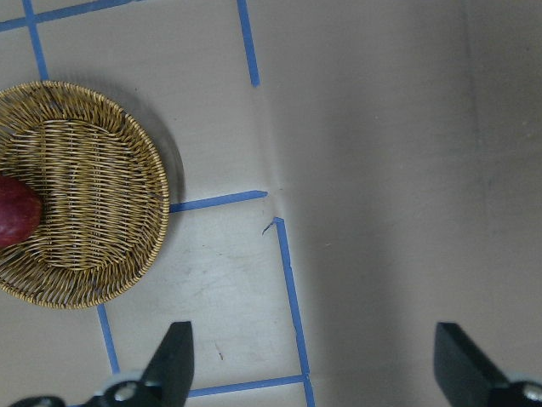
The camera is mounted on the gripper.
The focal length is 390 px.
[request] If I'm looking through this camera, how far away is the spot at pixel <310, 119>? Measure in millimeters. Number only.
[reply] 440
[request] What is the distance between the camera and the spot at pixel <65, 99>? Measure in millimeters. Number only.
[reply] 424
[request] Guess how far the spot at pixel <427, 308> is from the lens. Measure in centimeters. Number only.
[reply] 46.2
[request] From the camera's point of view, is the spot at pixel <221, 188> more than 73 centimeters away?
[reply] No.
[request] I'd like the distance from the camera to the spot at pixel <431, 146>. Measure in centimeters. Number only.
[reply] 43.9
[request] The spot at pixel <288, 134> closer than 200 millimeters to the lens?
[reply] No.
